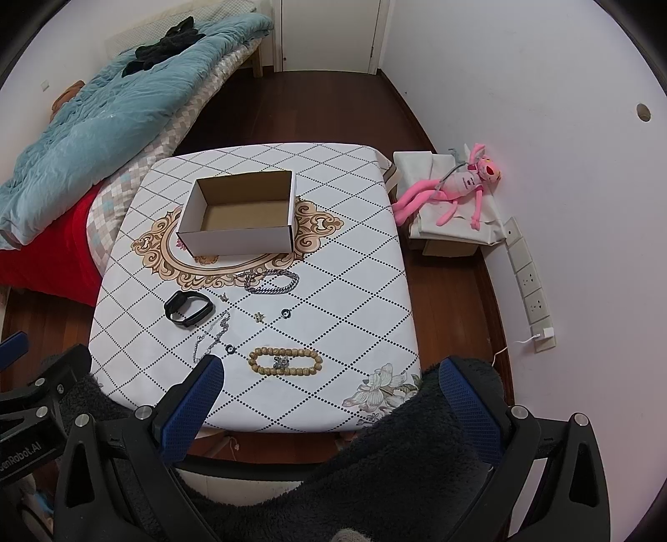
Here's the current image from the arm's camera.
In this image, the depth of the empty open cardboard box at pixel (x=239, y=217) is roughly seventeen inches.
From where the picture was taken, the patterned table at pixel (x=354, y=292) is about fifteen inches away.
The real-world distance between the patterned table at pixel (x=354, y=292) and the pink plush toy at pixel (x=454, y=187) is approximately twenty-six inches.
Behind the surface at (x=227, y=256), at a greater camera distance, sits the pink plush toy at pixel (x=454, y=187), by sixteen inches.
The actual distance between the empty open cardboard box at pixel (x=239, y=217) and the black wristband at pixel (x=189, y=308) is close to seven inches.
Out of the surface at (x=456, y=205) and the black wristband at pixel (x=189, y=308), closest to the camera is the black wristband at pixel (x=189, y=308).
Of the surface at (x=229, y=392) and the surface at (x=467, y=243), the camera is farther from the surface at (x=467, y=243).
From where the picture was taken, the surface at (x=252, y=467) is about twelve inches away.
